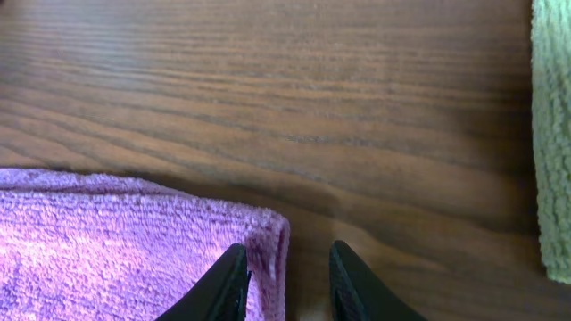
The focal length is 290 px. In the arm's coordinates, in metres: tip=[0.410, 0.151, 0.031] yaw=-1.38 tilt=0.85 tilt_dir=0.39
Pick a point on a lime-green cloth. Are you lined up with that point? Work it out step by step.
Lime-green cloth: pixel (550, 32)
Going straight down, the gripper lands at: (303, 269)
Gap right in the picture: about 0.110 m
Gap up in the picture: about 0.091 m
Picture right, in the arm's axes = (cos(yaw), sin(yaw)) = (cos(-1.38), sin(-1.38)) = (0.190, -0.982)
Picture up, in the arm's axes = (-sin(yaw), cos(yaw)) = (0.982, 0.190)
Move = gap right * picture right + gap up * picture up = 0.110 * (0.190, -0.982) + 0.091 * (0.982, 0.190) = (0.110, -0.091) m
Goal = tip + move = (0.410, 0.151) + (0.110, -0.091) = (0.520, 0.060) m
Length of the move = sqrt(0.110^2 + (-0.091)^2) = 0.143 m
Lined up (within 0.02 m)? 0.143 >= 0.02, so no
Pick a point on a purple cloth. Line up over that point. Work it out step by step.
Purple cloth: pixel (113, 241)
Going straight down, the gripper lands at: (303, 269)
Gap right in the picture: about -0.085 m
Gap up in the picture: about 0.011 m
Picture right, in the arm's axes = (cos(yaw), sin(yaw)) = (cos(-1.38), sin(-1.38)) = (0.190, -0.982)
Picture up, in the arm's axes = (-sin(yaw), cos(yaw)) = (0.982, 0.190)
Move = gap right * picture right + gap up * picture up = -0.085 * (0.190, -0.982) + 0.011 * (0.982, 0.190) = (-0.005, 0.086) m
Goal = tip + move = (0.410, 0.151) + (-0.005, 0.086) = (0.405, 0.237) m
Length of the move = sqrt((-0.005)^2 + 0.086^2) = 0.086 m
Lined up already (within 0.02 m)? 0.086 >= 0.02, so no
